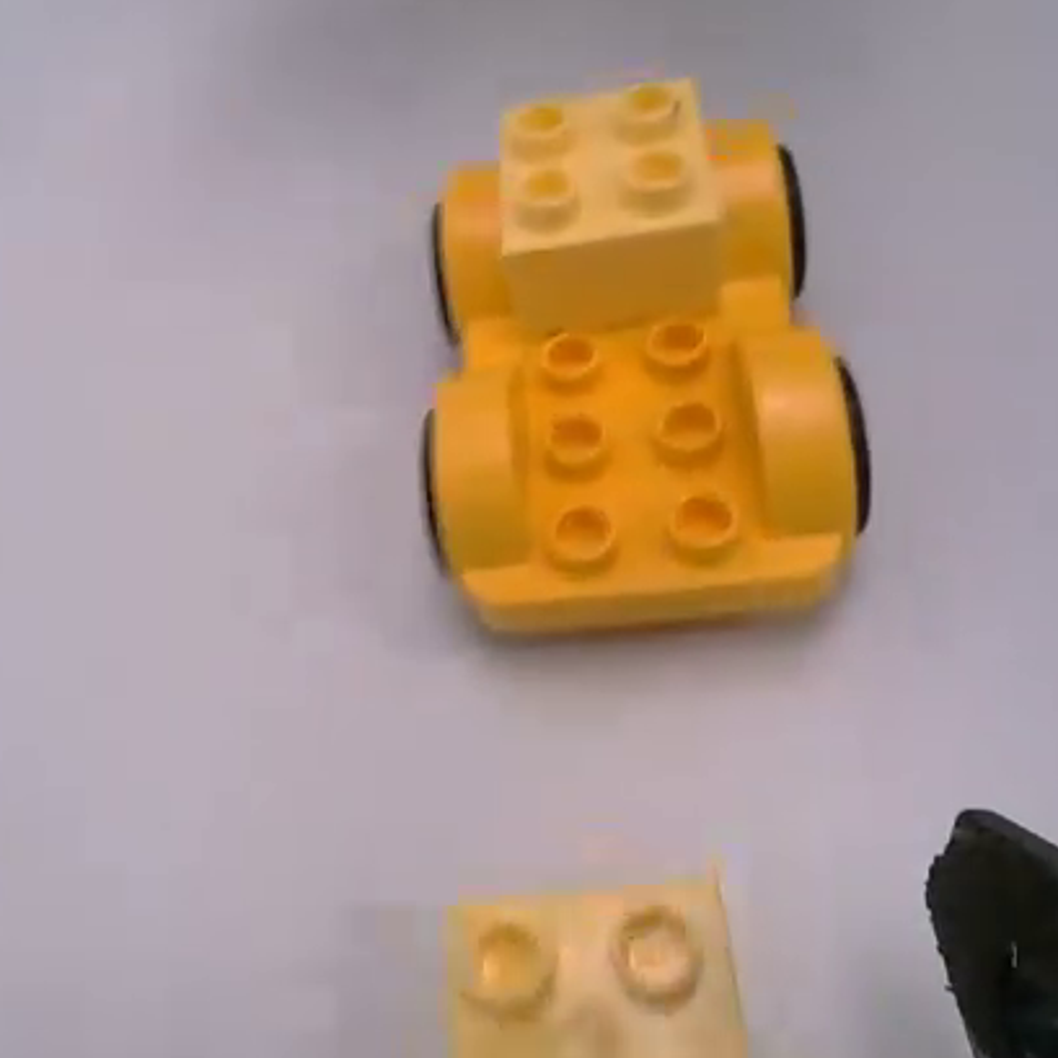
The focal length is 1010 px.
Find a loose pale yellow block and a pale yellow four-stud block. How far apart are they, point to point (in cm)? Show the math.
Loose pale yellow block: at (585, 1010), depth ≈ 10.6 cm
Pale yellow four-stud block: at (616, 257), depth ≈ 14.8 cm
Offset across the image ≈ 9.0 cm
Depth offset = 14.8 - 10.6 = 4.2 cm
Total distance = √(offset across the image² + depth offset²) = √(9.0² + 4.2²) = 9.9 cm
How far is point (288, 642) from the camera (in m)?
0.165
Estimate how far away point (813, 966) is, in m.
0.123
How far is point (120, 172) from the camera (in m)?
0.252
